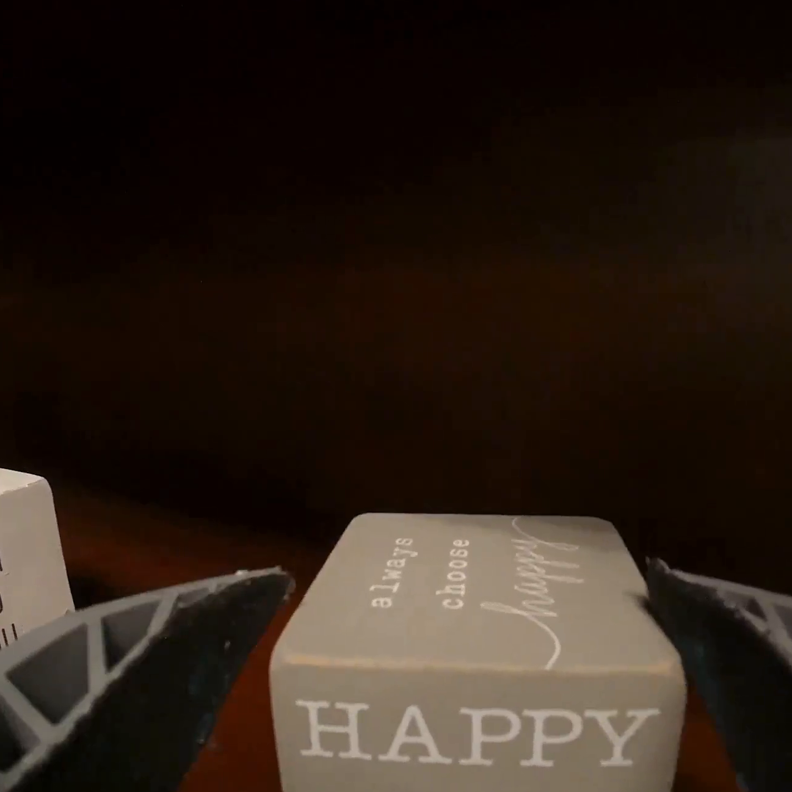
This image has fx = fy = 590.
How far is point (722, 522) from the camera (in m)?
0.280
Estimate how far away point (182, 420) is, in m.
0.449
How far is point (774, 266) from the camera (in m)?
0.250
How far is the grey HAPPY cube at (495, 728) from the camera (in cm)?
10.2
